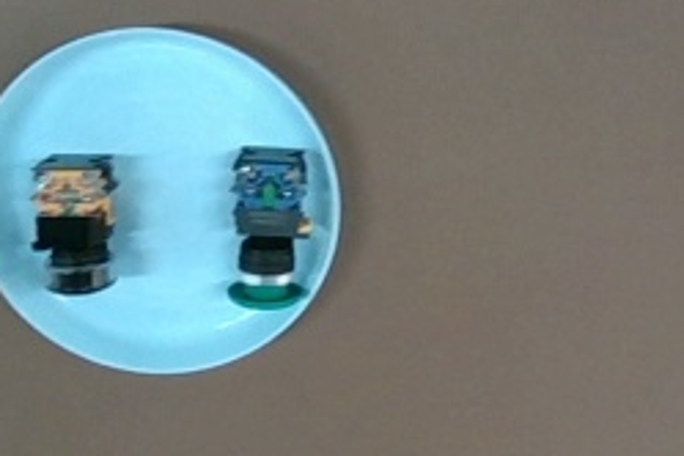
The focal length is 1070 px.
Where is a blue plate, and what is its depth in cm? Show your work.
Position in the image: (166, 100)
Endpoints: (153, 28), (153, 372)
Size in the image = 372 - 28 = 344 px
True size ~ 18.2 cm
Depth = focal length * true size / size in the image = 1070 * 18.2 / 344 = 56.6 cm
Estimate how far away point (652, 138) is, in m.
0.56
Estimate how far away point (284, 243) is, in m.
0.54
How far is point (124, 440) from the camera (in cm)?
58.9
